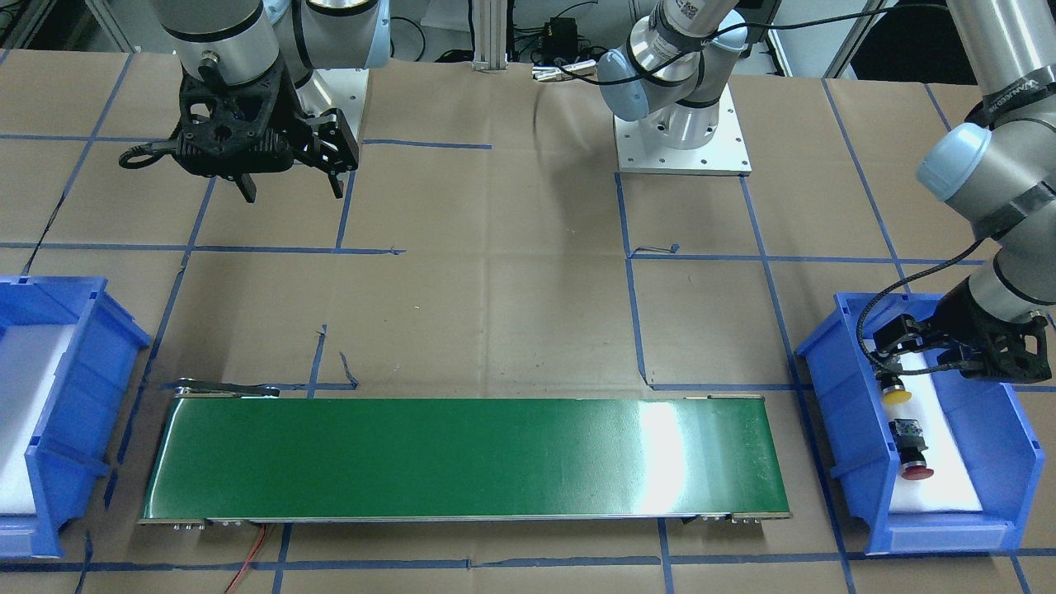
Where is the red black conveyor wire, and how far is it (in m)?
(262, 529), 0.732 m
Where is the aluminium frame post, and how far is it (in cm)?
(491, 16), 108.9 cm
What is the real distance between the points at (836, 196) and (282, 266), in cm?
100.4
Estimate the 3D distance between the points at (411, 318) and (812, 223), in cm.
72.9
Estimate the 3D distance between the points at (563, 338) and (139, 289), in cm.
67.3
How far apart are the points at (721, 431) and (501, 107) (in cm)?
74.5
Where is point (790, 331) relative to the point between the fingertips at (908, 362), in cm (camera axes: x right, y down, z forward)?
-9.8, -3.6, 14.0
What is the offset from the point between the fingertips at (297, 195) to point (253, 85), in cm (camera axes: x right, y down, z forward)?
3.1, -5.8, -16.3
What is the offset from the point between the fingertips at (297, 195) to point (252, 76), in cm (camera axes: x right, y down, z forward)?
3.3, -6.3, -16.8
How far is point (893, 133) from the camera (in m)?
1.165
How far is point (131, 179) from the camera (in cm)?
101.1
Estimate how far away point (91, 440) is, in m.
0.754
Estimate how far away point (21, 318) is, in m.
0.819
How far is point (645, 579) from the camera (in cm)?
73.7
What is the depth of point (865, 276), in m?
0.991
